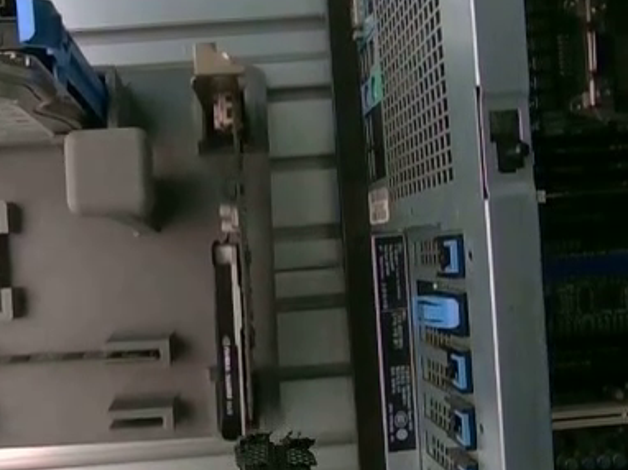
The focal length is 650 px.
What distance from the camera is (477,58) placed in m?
0.213

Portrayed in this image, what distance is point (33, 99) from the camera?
0.247 m

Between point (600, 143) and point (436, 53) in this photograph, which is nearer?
point (436, 53)

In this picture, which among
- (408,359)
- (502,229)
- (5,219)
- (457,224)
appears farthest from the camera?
(408,359)

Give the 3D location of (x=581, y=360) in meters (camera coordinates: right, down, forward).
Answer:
(0.147, 0.070, 0.373)

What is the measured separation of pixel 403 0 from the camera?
0.280 metres

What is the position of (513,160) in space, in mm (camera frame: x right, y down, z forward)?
(61, -23, 210)

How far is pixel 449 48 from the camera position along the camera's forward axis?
0.764 ft

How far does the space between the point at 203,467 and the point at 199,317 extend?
0.288ft

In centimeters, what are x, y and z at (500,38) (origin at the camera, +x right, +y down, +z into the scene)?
(5.8, -6.1, 21.4)

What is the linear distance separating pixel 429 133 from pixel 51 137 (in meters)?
0.188

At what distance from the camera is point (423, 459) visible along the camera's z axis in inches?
14.04

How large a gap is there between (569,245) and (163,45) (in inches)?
9.97

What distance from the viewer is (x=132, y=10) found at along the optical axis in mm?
365

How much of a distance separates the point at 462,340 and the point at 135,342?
17.3 centimetres

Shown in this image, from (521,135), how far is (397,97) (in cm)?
9.5

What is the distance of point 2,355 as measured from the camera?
0.340m

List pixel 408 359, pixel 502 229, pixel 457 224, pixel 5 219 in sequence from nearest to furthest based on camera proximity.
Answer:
pixel 502 229 → pixel 457 224 → pixel 5 219 → pixel 408 359

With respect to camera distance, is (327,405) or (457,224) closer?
(457,224)

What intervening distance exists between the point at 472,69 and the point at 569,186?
0.181 metres

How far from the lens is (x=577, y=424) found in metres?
0.359

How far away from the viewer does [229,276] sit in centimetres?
28.9

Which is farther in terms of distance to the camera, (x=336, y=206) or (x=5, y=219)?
(x=336, y=206)
